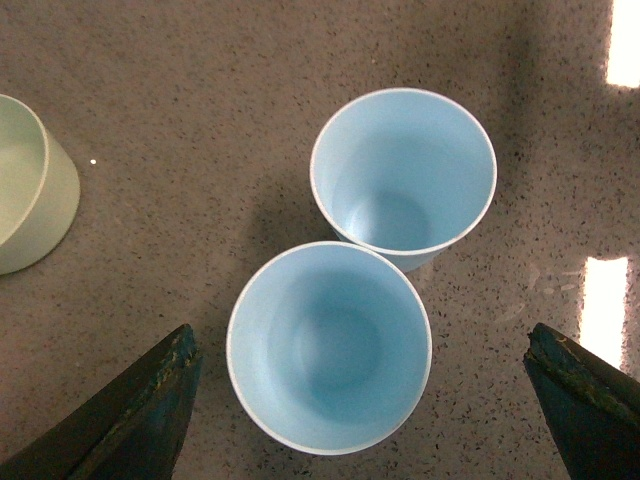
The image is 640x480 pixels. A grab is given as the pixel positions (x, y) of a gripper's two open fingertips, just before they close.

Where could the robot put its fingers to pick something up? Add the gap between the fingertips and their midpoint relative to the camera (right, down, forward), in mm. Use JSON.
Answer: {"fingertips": [[289, 240], [447, 314]], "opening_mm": 78, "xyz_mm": [20, 13, 179]}

